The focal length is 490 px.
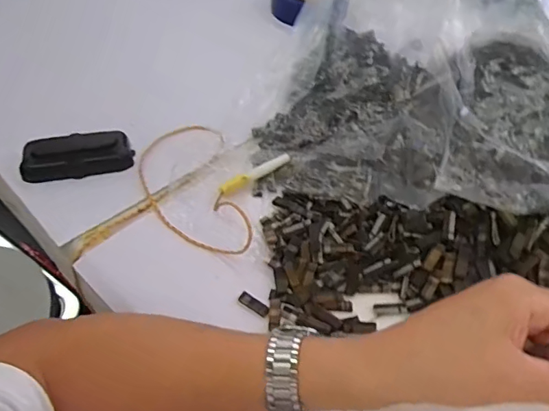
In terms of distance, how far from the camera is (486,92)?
485 mm

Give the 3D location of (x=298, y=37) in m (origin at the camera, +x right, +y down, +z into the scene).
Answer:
(0.046, -0.328, 0.946)

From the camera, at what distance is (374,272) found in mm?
437

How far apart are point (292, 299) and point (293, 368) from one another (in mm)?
119

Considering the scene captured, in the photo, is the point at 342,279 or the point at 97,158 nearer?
the point at 342,279

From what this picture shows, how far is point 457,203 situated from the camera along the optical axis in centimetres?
44.6

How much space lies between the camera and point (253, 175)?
0.512 m

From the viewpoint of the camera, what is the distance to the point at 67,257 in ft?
1.508

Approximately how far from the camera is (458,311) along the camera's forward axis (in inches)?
11.69

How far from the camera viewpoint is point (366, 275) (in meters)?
0.436

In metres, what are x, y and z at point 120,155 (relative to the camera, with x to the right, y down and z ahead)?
(-0.164, -0.053, 0.527)

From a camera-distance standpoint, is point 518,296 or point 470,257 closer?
point 518,296

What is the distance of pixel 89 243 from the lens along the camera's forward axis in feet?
1.508

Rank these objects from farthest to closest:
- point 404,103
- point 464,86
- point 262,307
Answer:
1. point 404,103
2. point 464,86
3. point 262,307

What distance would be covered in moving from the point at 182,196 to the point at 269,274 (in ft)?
0.411

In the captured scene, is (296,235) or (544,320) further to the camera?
(296,235)

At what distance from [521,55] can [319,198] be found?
29.0 cm

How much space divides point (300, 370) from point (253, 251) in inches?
6.24

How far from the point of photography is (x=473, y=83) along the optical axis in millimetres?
479

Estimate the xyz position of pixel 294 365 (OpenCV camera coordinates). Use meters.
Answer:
(0.013, 0.103, 0.312)

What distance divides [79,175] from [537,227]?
45.4cm

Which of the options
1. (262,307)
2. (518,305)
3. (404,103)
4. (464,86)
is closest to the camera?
(518,305)

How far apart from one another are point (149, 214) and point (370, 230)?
215 mm
